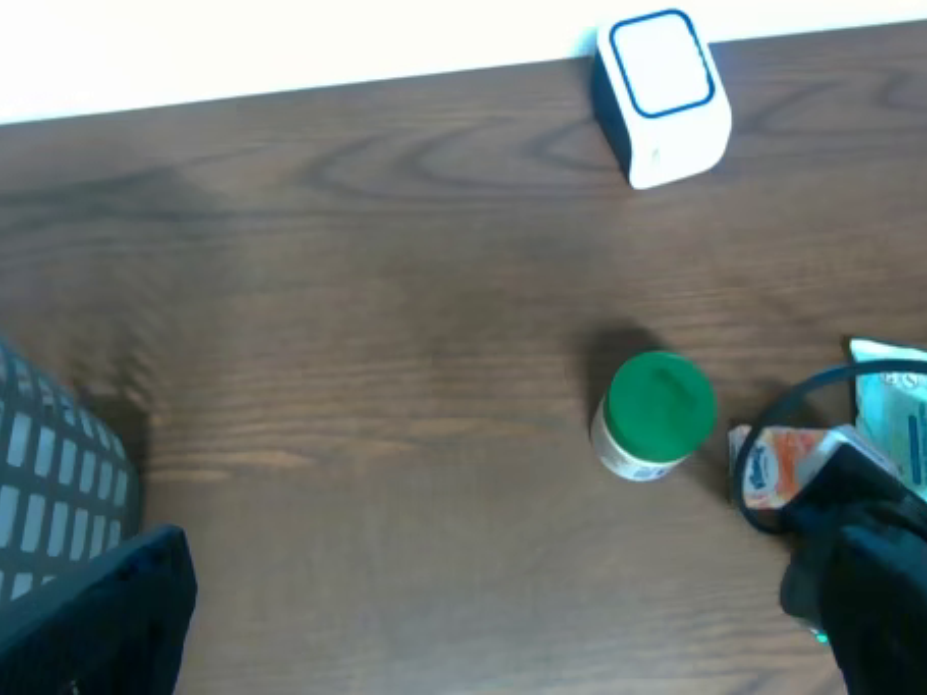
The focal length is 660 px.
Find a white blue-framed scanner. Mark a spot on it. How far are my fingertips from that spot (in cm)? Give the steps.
Where the fingertips would meet: at (495, 563), depth ≈ 9.5 cm
White blue-framed scanner: at (663, 107), depth ≈ 52.5 cm
Forward = object depth - fingertip depth = 52.5 - 9.5 = 43.0 cm
Right of the fingertips ≈ 12.9 cm
Down from the fingertips ≈ -21.0 cm
Distance = √(forward² + right² + down²) = √(43.0² + 12.9² + (-21.0)²) = 49.6 cm
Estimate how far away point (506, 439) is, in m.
0.483
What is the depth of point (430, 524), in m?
0.459
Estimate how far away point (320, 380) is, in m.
0.501
